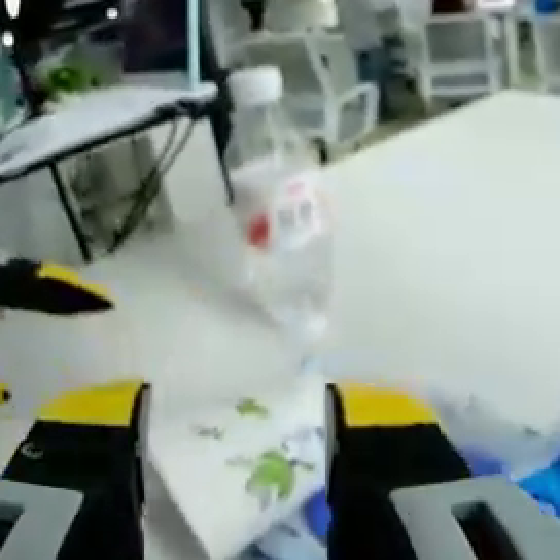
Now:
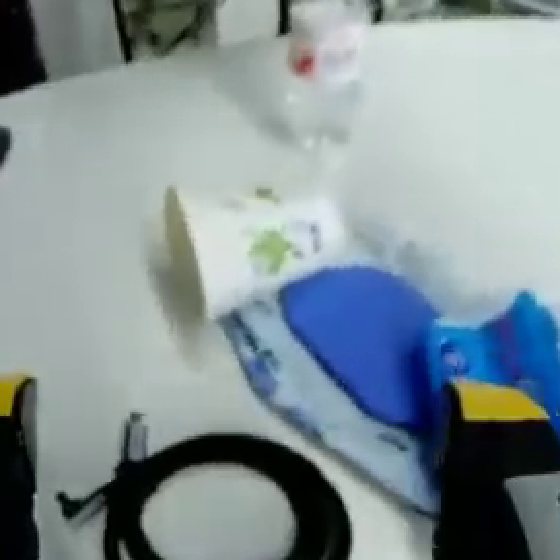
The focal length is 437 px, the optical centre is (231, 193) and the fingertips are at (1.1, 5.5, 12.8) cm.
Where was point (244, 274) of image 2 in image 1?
[249, 511]
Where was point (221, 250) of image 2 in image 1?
[210, 492]
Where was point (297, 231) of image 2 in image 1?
[300, 441]
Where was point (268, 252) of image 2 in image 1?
[270, 477]
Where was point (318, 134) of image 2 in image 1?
[295, 305]
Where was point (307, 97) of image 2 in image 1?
[271, 267]
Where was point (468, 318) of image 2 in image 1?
[542, 459]
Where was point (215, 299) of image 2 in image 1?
[223, 543]
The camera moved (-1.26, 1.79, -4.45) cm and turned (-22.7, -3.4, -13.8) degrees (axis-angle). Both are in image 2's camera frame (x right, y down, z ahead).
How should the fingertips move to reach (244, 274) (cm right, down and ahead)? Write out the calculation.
Same point in image 1: (249, 511)
Lens distortion: too large to triangulate
Depth by eye ~ 20.7 cm
Right of the camera = (x - centre x) * depth / focal length = (244 - 231) * 20.7 / 437 = 0.6 cm
Down from the camera = (y - centre y) * depth / focal length = (274 - 193) * 20.7 / 437 = 3.8 cm
Offset = (right, down, depth) - fingertips = (0.6, 3.8, 20.7) - (1.1, 5.5, 12.8) = (-0.5, -1.7, 7.9) cm
Would closing now pinch that exact spot? no
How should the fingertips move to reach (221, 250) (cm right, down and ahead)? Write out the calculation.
Same point in image 1: (210, 492)
Lens distortion: too large to triangulate
Depth by eye ~ 20.2 cm
Right of the camera = (x - centre x) * depth / focal length = (221 - 231) * 20.2 / 437 = -0.5 cm
Down from the camera = (y - centre y) * depth / focal length = (250 - 193) * 20.2 / 437 = 2.6 cm
Offset = (right, down, depth) - fingertips = (-0.5, 2.6, 20.2) - (1.1, 5.5, 12.8) = (-1.6, -2.9, 7.4) cm
Would closing now pinch that exact spot? no
